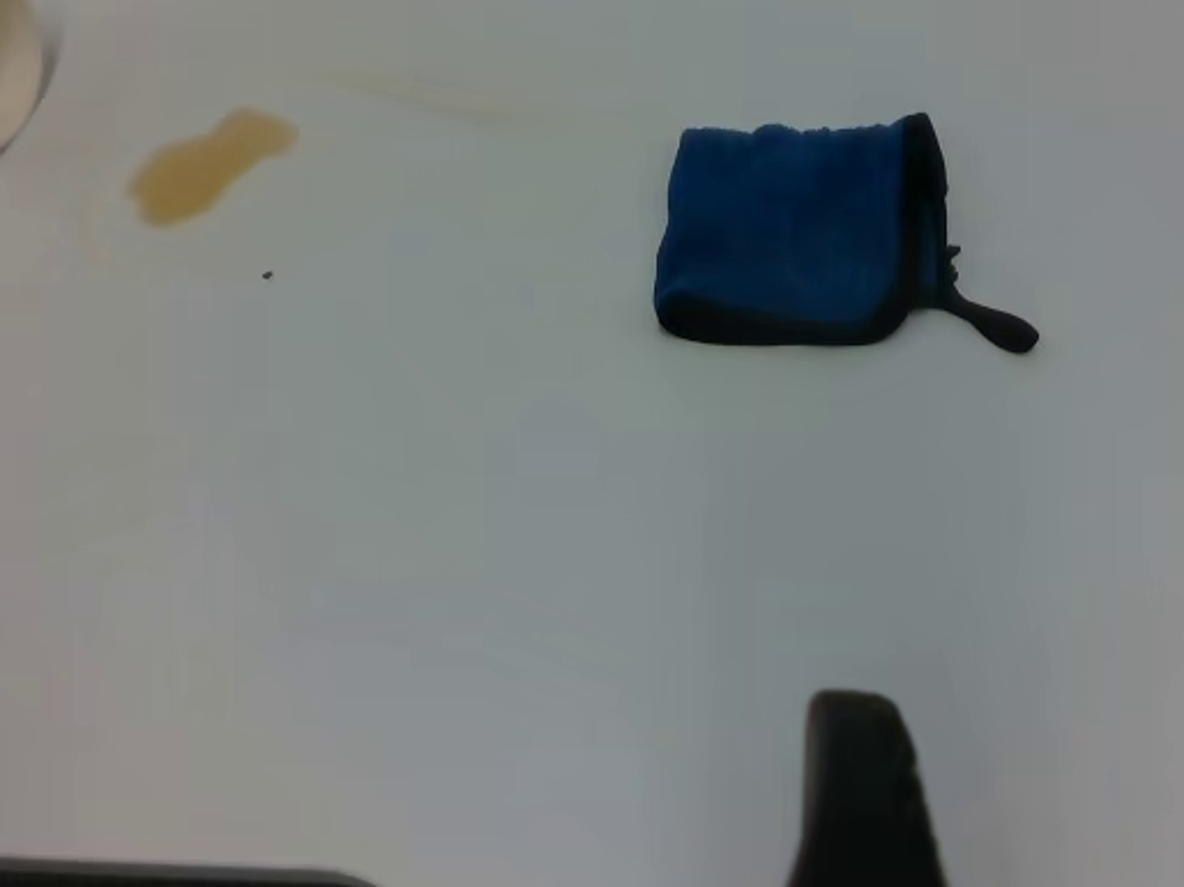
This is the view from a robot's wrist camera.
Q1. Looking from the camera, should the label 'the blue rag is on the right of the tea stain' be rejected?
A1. no

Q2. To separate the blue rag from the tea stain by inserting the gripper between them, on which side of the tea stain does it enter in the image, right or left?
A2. right

